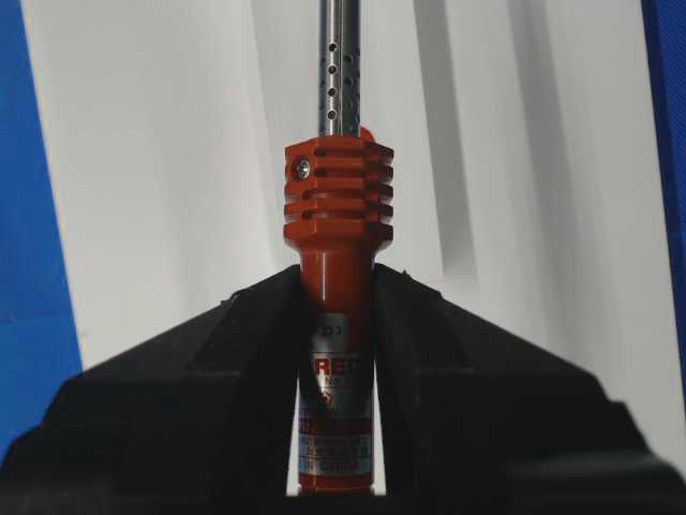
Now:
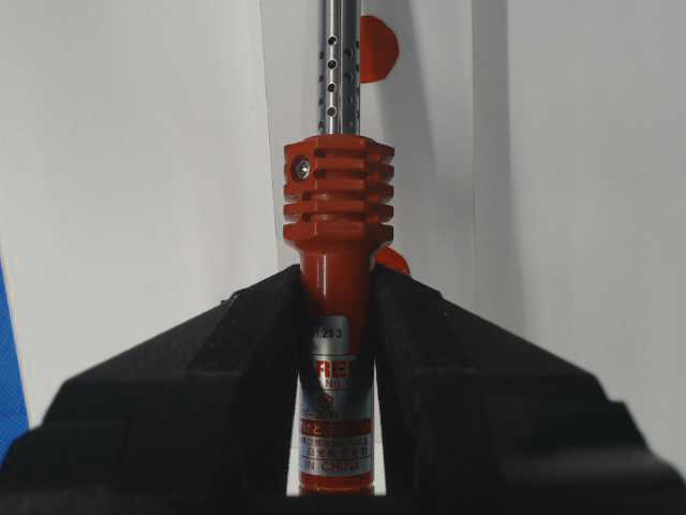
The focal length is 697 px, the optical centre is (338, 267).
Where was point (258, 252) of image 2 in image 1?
[253, 150]
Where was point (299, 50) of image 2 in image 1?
out of view
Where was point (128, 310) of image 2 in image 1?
[149, 206]
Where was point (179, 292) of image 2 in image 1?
[190, 187]
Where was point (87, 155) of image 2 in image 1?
[114, 80]
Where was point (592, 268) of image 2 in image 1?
[529, 146]
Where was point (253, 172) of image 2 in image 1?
[246, 84]
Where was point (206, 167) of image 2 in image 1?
[208, 83]
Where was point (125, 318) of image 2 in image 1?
[147, 212]
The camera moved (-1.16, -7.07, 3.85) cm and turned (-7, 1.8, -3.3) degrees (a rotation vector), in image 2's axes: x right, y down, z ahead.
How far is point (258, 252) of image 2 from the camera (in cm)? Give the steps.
Match in image 1: (253, 150)
Lens distortion: small
Corrected for the turn = (253, 150) rotated by (7, -1.8, 3.3) degrees = (237, 54)
Shift in y = 54 − 252 = -198 px
Pixels from centre = 54 − 267 = -213 px
Depth = (focal length × move down − pixels from centre × move ahead) / shift = (697 × (-7.07) − (-213) × 3.85) / (-198) = (-4927.79 − (-820.05)) / (-198) = -4107.74 / (-198) = 20.7 cm
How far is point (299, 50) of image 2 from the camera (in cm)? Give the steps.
Match in image 1: out of view, so can't triangulate
Depth ≈ 18.6 cm
